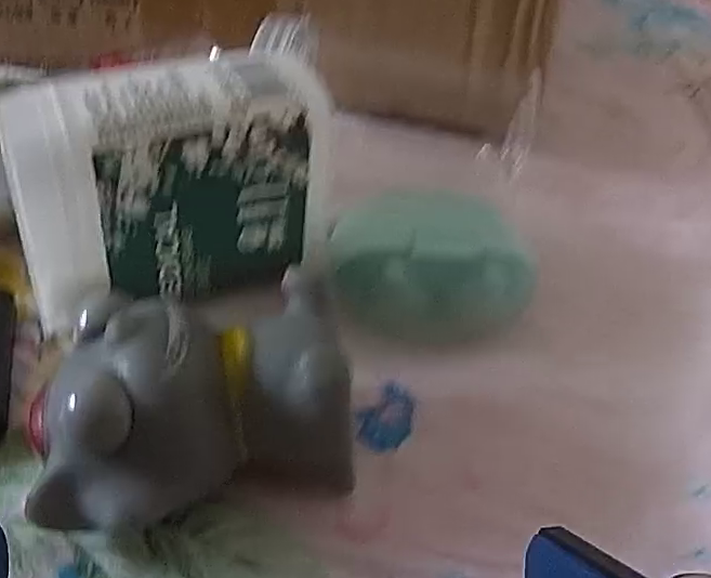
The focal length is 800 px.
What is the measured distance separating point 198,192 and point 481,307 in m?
0.081

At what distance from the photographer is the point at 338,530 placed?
0.175 metres

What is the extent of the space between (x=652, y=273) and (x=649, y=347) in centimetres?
3.5

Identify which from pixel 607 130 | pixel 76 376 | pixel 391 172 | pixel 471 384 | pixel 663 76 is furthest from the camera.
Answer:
pixel 663 76

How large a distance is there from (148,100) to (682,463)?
6.38 inches

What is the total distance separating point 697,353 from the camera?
0.735 ft

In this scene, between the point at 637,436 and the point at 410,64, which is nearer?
the point at 637,436

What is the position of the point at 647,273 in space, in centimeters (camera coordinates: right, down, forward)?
(9.5, -0.6, 24.9)

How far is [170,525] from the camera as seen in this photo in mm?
172

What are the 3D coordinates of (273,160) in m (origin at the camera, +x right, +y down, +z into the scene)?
(-0.020, -0.032, 0.199)

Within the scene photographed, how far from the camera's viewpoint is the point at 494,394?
0.209m

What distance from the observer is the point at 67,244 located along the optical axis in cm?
18.6

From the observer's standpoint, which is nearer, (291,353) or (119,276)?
(291,353)

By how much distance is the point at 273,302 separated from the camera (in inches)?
8.97

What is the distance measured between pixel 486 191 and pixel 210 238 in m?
0.109

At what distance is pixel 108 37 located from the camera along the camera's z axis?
0.979ft

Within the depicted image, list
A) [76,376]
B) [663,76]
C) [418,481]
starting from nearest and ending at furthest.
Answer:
[76,376]
[418,481]
[663,76]

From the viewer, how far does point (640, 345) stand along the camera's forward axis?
0.738 feet

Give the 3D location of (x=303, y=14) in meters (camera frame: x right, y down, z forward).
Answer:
(-0.017, -0.097, 0.274)

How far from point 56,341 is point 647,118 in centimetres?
25.2

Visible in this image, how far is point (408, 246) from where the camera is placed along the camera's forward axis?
217mm

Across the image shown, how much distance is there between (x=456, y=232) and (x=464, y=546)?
88 millimetres

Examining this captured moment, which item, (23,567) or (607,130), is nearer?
(23,567)
